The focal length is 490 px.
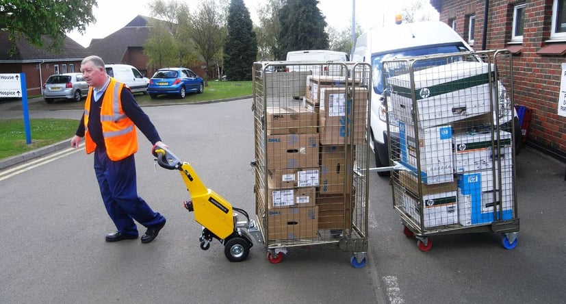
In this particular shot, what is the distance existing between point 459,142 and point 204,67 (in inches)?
2225

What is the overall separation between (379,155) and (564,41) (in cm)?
374

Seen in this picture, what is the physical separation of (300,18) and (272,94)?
49344 millimetres

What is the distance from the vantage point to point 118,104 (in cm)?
510

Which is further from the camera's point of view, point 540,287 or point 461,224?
point 461,224

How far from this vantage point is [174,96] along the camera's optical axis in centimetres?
2722

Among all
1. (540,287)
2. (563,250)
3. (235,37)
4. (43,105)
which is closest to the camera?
(540,287)

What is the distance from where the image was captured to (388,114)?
5449mm

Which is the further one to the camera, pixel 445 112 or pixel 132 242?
pixel 132 242

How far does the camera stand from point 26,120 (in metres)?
11.9

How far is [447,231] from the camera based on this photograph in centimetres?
489

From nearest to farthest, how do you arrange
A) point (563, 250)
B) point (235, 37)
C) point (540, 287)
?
point (540, 287), point (563, 250), point (235, 37)

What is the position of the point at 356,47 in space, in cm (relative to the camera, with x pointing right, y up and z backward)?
(174, 246, -1163)

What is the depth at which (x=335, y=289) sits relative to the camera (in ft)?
14.1

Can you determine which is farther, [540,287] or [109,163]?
[109,163]

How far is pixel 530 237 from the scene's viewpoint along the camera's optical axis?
17.3 ft

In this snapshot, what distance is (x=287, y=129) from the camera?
446cm

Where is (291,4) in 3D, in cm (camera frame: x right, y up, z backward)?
(95, 1567, -5241)

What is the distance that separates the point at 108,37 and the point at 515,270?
2520 inches

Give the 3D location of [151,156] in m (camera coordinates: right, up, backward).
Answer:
(-2.80, -0.09, -10.52)

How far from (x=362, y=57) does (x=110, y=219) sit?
6054mm

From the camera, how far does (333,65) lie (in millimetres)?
4621

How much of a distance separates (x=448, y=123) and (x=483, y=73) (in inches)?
22.3
